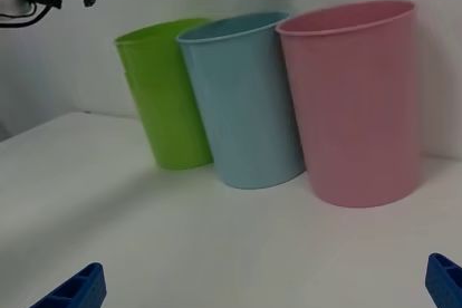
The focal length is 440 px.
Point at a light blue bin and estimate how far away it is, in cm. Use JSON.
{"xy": [239, 80], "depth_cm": 51.2}
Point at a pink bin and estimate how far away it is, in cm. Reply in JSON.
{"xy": [354, 88], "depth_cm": 43.5}
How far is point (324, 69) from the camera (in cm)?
43.3
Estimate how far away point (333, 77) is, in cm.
43.3
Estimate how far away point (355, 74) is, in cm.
42.6
